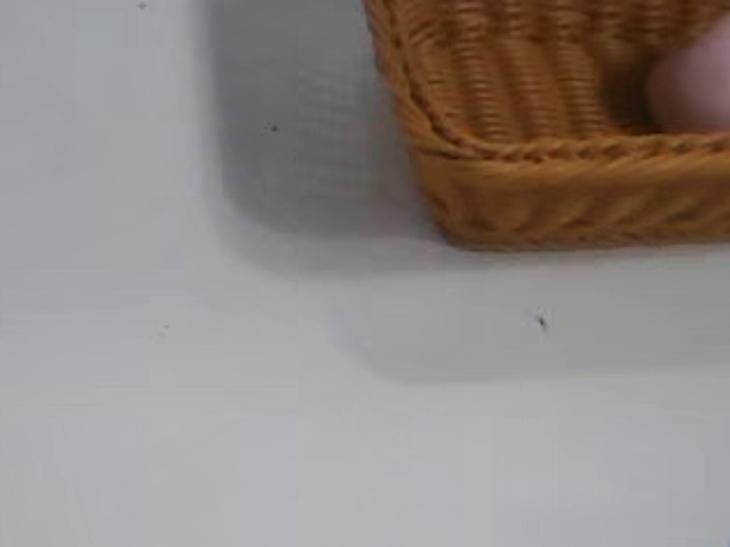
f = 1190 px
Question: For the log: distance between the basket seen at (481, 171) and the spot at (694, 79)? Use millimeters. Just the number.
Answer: 127

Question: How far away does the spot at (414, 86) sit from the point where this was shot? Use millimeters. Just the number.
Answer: 384

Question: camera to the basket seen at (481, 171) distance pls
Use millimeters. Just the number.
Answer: 367

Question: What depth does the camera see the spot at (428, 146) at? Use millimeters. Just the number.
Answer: 370

